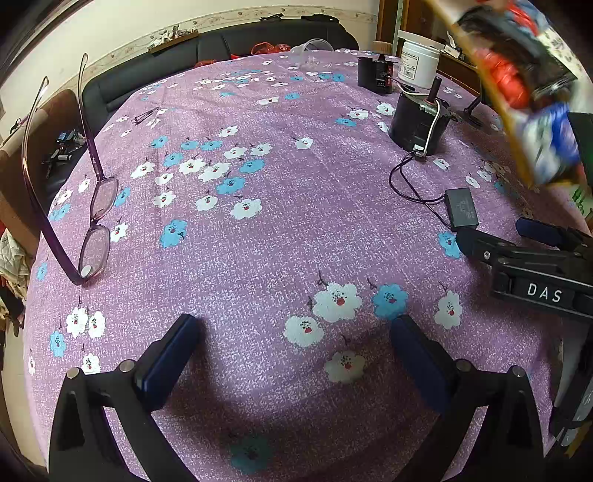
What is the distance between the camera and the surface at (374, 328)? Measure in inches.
4.3 in
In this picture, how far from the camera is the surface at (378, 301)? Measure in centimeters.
11.7 cm
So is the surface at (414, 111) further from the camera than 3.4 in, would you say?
Yes
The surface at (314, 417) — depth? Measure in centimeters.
8.6 cm
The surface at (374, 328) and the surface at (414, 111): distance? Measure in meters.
0.193 m
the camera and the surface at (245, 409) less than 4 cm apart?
No
